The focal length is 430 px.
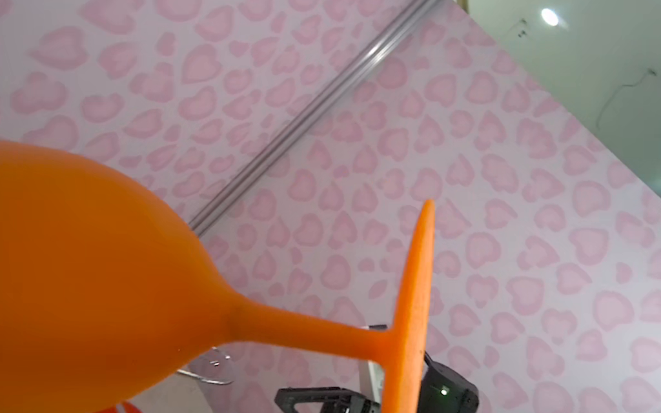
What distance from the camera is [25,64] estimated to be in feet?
1.90

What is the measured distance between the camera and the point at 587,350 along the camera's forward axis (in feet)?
2.51

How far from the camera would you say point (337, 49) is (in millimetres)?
919

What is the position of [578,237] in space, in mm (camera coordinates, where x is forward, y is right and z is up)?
(801, 488, -57)

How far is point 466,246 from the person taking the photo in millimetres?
869

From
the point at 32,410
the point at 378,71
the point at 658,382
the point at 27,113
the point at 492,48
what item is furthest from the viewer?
the point at 378,71

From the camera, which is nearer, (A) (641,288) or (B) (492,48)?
(A) (641,288)

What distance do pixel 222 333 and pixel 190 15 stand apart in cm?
65.7

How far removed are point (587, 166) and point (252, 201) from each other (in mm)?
734

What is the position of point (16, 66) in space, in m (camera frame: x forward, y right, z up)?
(0.574, -0.380, 0.162)

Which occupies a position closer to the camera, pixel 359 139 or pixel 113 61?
pixel 113 61

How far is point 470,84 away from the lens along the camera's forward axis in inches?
35.92

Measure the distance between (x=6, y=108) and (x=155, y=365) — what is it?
64.2 centimetres

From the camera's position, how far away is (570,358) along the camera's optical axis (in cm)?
77.2

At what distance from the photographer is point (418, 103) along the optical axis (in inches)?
37.18

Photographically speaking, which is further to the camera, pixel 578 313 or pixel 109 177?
pixel 578 313

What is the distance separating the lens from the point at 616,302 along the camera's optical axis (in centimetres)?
76.0

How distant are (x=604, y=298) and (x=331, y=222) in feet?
1.86

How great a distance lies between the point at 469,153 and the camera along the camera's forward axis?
894mm

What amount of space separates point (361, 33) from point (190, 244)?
89.7 cm

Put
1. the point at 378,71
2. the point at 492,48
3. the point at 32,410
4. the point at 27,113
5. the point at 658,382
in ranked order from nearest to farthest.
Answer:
1. the point at 32,410
2. the point at 27,113
3. the point at 658,382
4. the point at 492,48
5. the point at 378,71

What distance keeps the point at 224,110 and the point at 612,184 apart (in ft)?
2.52

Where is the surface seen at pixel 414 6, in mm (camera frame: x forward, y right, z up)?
(945, 190, 421)
